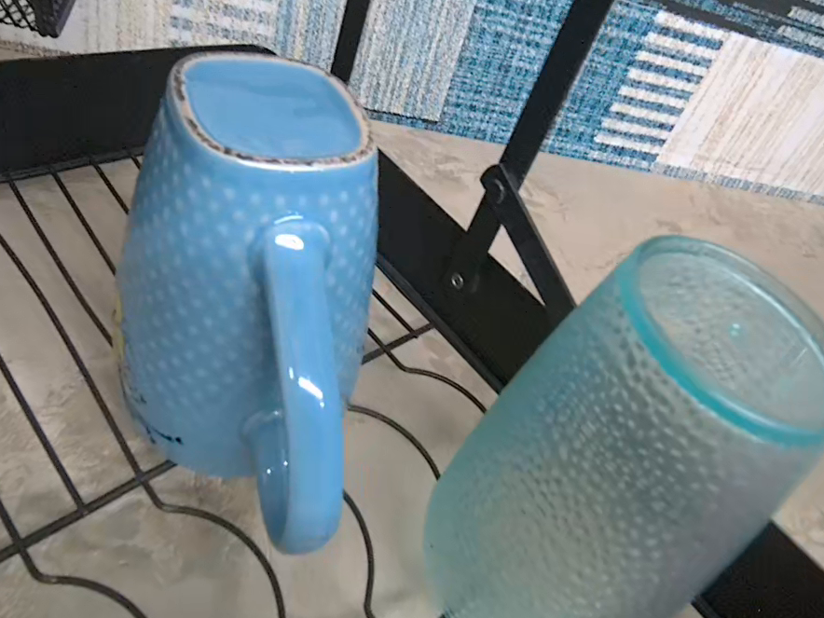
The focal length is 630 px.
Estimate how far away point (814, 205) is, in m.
0.57
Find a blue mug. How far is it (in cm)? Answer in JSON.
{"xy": [248, 257], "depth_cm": 15.4}
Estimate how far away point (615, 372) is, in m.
0.14
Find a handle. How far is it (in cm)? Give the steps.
Position in the image: (297, 436)
Endpoints: (293, 218), (293, 553)
Apparent size = 553 − 218 = 335 px
Real size ≈ 8.2 cm
Distance = focal length × real size ÷ apparent size = 630 × 8.2 ÷ 335 = 15.4 cm
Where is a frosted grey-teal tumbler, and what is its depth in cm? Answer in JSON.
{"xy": [633, 460], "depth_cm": 14.1}
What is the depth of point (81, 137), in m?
0.28
